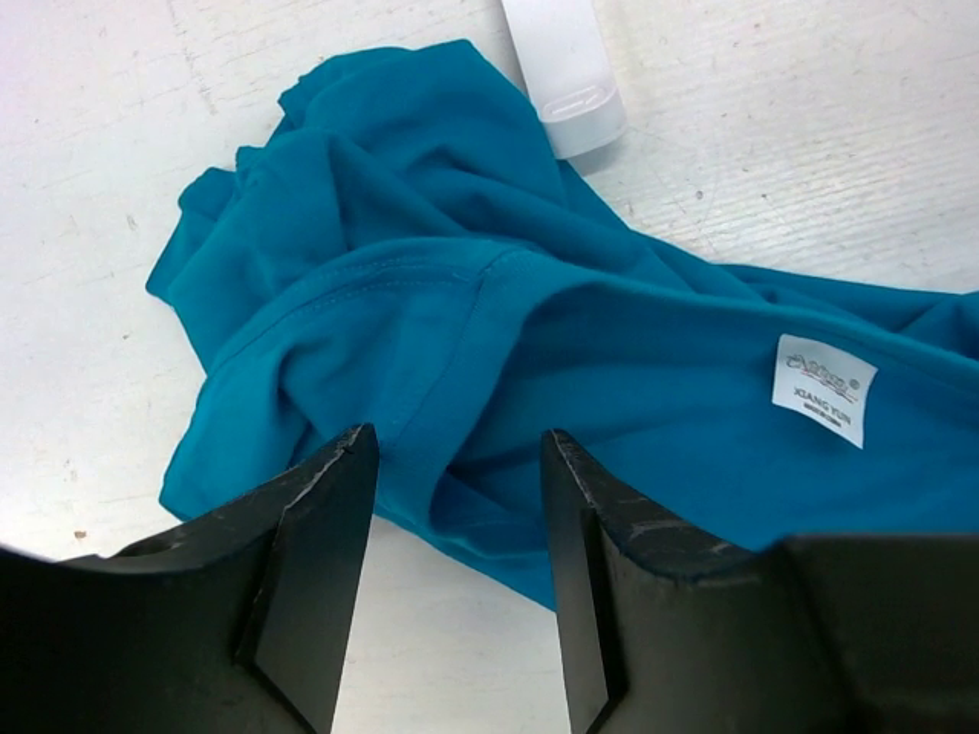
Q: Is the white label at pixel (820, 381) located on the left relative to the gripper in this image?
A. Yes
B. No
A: B.
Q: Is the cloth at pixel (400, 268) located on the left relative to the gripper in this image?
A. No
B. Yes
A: B.
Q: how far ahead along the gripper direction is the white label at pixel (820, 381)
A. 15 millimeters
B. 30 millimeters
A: A.
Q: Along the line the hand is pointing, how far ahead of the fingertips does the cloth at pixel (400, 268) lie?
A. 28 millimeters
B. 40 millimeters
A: B.
